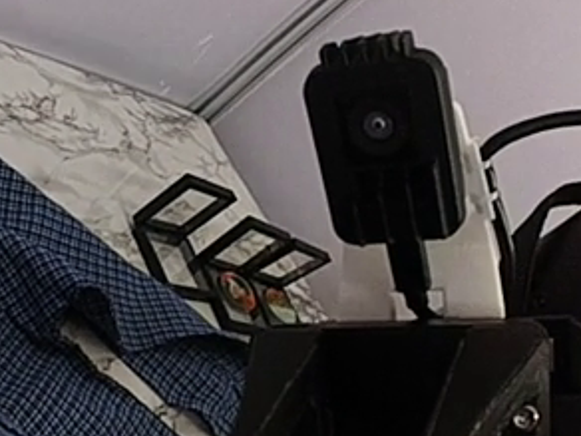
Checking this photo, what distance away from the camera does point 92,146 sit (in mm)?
612

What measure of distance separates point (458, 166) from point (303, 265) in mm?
529

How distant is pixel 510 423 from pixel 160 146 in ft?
2.112

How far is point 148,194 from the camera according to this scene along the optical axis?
646 mm

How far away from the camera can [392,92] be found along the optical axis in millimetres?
167

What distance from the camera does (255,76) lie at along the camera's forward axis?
92.7 cm

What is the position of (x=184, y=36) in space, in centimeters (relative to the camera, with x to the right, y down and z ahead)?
(-13.1, -22.4, 80.4)

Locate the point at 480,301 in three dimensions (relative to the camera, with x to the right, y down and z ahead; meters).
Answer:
(0.056, 0.024, 0.190)

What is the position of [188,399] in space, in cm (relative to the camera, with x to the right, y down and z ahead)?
(-7.5, 13.1, 47.2)

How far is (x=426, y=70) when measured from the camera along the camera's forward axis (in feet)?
0.530

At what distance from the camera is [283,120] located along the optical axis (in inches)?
35.91

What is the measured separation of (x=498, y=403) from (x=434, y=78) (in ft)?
0.260

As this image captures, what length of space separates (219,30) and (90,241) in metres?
0.444

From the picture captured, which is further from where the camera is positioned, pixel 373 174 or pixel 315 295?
pixel 315 295

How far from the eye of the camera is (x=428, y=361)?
0.557 feet

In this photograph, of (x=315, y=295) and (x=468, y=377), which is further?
(x=315, y=295)

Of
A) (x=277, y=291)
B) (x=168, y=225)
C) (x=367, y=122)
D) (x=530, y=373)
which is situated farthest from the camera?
(x=277, y=291)

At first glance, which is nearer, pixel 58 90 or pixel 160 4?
pixel 58 90

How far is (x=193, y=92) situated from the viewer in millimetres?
917

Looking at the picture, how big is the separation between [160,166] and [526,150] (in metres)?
0.424

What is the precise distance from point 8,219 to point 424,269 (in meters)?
0.333

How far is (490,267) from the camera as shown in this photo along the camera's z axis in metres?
0.188

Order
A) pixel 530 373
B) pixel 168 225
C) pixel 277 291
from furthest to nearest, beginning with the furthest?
pixel 277 291
pixel 168 225
pixel 530 373
